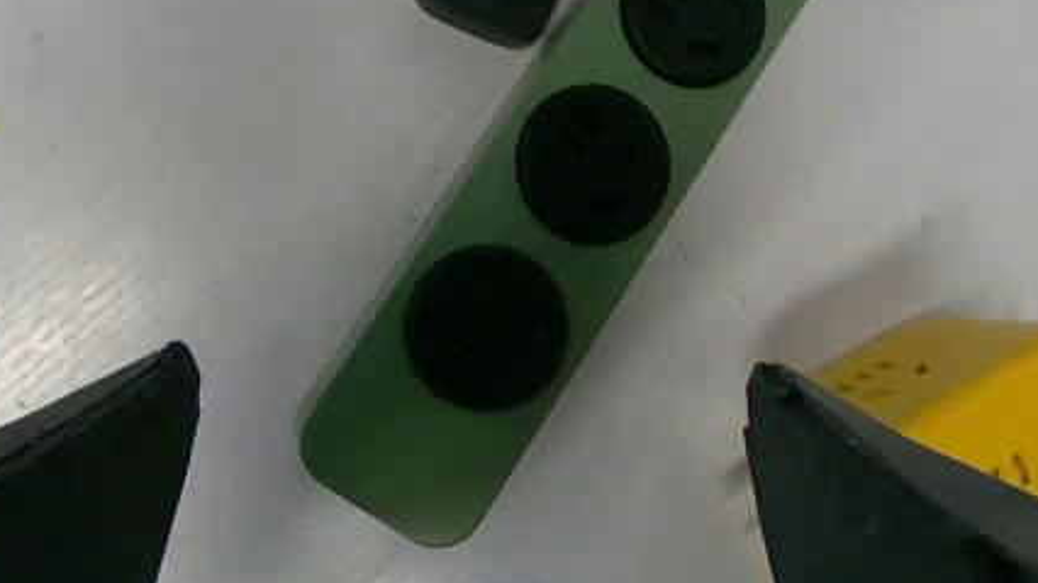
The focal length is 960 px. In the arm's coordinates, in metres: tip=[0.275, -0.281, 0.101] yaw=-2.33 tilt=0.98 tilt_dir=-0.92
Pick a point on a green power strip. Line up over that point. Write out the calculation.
Green power strip: at (503, 320)
Going straight down, the gripper lands at: (417, 369)
Error right in the image ~ 0.019 m
Error up in the image ~ 0.011 m
Image right, in the arm's axes = (cos(yaw), sin(yaw)) = (cos(-2.33), sin(-2.33)) = (-0.688, -0.725)
Image up, in the arm's axes = (-sin(yaw), cos(yaw)) = (0.725, -0.688)
Move = error right * image right + error up * image up = 0.019 * (-0.688, -0.725) + 0.011 * (0.725, -0.688) = (-0.005, -0.021) m
Target = tip + move = (0.275, -0.281) + (-0.005, -0.021) = (0.270, -0.302) m
Length of the move = sqrt((-0.005)**2 + (-0.021)**2) = 0.022 m
Lined up before moving (within 0.02 m)? 0.022 >= 0.02, so no
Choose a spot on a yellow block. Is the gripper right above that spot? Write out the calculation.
Yellow block: at (1007, 396)
Going straight down, the gripper lands at: (417, 369)
Error right in the image ~ 0.127 m
Error up in the image ~ -0.005 m
Image right, in the arm's axes = (cos(yaw), sin(yaw)) = (cos(-2.33), sin(-2.33)) = (-0.688, -0.725)
Image up, in the arm's axes = (-sin(yaw), cos(yaw)) = (0.725, -0.688)
Move = error right * image right + error up * image up = 0.127 * (-0.688, -0.725) + (-0.005) * (0.725, -0.688) = (-0.091, -0.089) m
Target = tip + move = (0.275, -0.281) + (-0.091, -0.089) = (0.184, -0.370) m
Length of the move = sqrt((-0.091)**2 + (-0.089)**2) = 0.127 m
Lined up (within 0.02 m)? 0.127 >= 0.02, so no
